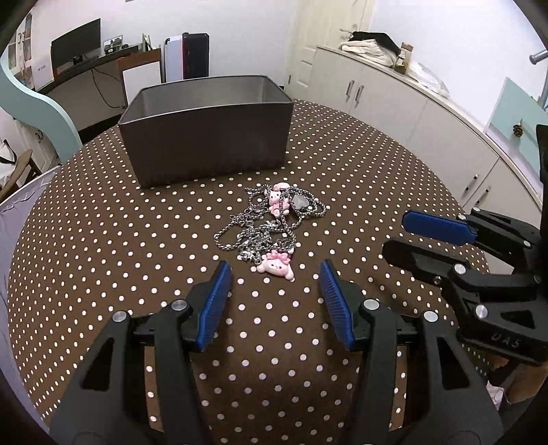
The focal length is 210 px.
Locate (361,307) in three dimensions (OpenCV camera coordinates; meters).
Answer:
(0.034, 0.038, 0.073)

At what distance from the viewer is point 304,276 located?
0.132m

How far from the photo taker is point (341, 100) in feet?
3.297

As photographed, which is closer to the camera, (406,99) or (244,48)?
(406,99)

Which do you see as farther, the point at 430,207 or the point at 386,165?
the point at 386,165

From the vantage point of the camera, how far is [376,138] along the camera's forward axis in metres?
0.282

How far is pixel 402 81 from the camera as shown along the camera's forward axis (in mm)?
654

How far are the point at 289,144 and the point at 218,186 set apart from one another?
100mm

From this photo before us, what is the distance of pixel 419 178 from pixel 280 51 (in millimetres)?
2276

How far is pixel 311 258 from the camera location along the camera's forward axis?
0.462 feet

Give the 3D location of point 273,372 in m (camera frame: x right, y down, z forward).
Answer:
(-0.001, 0.087, 0.091)

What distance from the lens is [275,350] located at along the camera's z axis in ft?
0.327

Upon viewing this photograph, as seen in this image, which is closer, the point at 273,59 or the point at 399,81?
the point at 399,81

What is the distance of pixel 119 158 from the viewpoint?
0.609 feet

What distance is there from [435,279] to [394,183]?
0.158 m

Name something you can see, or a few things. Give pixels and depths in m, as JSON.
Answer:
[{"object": "brown polka-dot cloth", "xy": [137, 239], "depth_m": 0.130}, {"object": "open grey metal box", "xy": [206, 136], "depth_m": 0.148}]

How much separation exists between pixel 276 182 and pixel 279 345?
132 mm

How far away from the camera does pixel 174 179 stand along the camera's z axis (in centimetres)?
16.8
